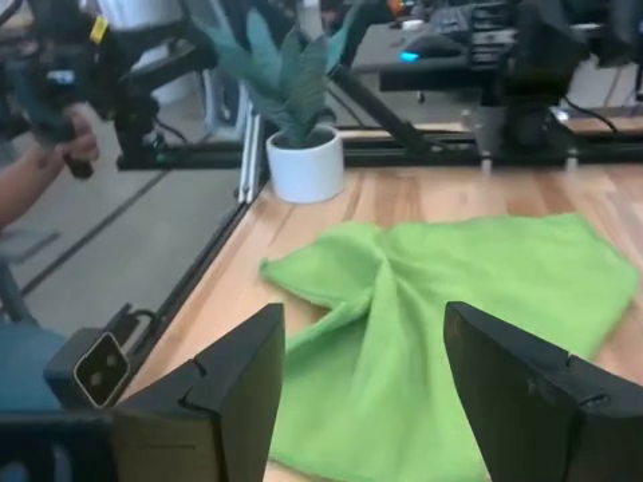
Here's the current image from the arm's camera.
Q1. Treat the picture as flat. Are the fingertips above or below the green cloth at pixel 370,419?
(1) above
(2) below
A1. (1)

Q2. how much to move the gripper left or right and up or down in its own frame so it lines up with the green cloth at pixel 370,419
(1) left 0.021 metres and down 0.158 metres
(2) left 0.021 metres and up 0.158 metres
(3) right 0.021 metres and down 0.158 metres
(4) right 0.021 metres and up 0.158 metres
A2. (3)

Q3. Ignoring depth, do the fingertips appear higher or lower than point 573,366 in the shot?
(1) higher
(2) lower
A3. (1)

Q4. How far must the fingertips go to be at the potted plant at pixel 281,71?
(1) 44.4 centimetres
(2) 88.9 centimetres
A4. (1)

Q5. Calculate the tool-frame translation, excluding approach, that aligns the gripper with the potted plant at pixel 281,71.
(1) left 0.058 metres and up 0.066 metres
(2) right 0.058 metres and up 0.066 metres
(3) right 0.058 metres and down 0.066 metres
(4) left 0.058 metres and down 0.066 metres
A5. (1)

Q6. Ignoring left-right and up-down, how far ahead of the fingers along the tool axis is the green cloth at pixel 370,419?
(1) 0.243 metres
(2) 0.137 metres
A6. (2)

